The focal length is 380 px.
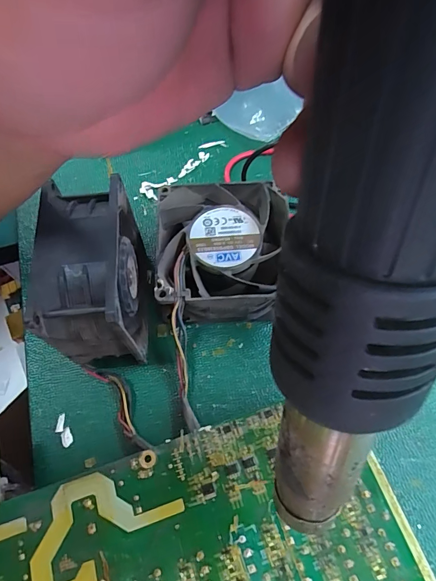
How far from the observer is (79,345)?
0.181 m

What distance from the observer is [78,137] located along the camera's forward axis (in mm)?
93

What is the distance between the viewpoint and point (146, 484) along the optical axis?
0.556ft

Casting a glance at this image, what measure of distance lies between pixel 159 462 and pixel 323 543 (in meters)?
0.078

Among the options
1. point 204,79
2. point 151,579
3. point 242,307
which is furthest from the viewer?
point 242,307

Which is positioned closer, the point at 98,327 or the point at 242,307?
the point at 98,327

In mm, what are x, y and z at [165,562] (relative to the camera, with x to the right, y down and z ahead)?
(-22, 114, 156)

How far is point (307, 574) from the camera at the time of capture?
0.505 feet

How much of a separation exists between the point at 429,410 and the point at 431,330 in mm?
184

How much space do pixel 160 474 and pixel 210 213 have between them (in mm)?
143

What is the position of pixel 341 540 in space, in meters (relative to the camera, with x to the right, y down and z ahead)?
(0.052, 0.105, 0.159)

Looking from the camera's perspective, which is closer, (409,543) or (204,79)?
(204,79)

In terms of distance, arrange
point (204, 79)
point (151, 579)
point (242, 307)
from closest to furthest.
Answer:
point (204, 79)
point (151, 579)
point (242, 307)

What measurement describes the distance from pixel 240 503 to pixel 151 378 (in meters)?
0.087

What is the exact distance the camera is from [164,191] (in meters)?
0.234

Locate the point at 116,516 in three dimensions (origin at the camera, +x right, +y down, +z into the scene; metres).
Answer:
(-0.045, 0.099, 0.164)

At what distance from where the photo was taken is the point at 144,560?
0.156m

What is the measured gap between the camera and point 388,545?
0.519 feet

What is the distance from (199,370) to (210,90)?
0.164m

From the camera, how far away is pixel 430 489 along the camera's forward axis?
198 mm

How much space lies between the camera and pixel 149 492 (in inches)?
6.60

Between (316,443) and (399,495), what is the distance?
141mm

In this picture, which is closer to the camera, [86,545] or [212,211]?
[86,545]
